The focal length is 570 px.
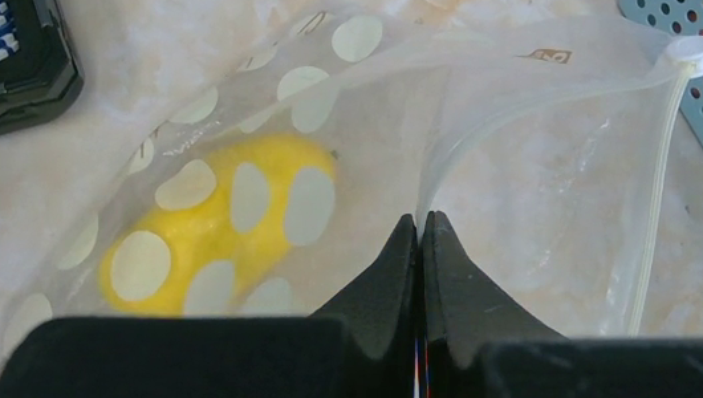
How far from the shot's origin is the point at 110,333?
0.122ft

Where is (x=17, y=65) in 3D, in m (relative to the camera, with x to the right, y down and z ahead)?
(-0.148, -0.060, 0.271)

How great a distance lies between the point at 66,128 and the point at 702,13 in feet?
1.236

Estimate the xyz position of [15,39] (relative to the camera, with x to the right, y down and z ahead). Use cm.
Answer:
(-15.3, -7.4, 27.7)

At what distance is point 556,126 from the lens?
36.5 centimetres

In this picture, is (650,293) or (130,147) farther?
(650,293)

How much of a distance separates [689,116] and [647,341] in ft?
1.358

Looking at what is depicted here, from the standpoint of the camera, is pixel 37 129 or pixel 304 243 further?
pixel 37 129

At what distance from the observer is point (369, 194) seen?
0.988 feet

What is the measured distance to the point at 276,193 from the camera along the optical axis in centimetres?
28.6

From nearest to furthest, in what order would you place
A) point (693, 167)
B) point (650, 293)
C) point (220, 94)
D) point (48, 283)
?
point (48, 283)
point (220, 94)
point (650, 293)
point (693, 167)

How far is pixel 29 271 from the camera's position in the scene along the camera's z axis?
0.302 m

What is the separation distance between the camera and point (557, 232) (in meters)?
0.349

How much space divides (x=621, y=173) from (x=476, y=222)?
11.2 cm

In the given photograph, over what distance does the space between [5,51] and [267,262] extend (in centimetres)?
15.1

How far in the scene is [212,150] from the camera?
0.975ft

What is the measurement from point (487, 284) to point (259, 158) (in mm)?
206

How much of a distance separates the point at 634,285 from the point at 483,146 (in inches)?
5.12

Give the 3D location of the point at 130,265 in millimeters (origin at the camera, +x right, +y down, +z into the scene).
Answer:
(-98, 29, 276)

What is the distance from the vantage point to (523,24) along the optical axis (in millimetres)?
378

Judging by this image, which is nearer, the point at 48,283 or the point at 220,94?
the point at 48,283

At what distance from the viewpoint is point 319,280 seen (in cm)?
29.1

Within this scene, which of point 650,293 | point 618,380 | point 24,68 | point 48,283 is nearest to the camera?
point 618,380
